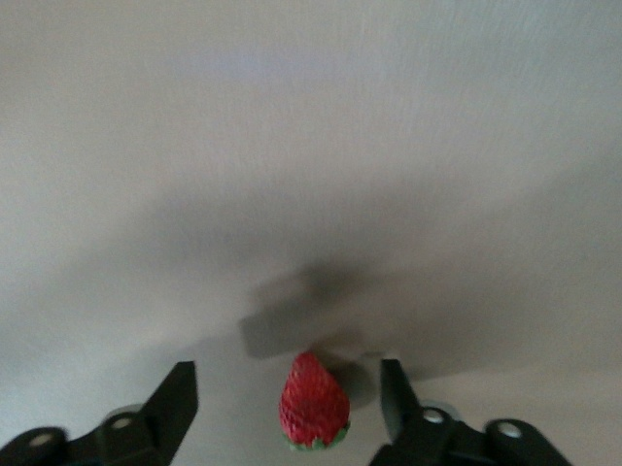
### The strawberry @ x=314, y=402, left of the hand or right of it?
right

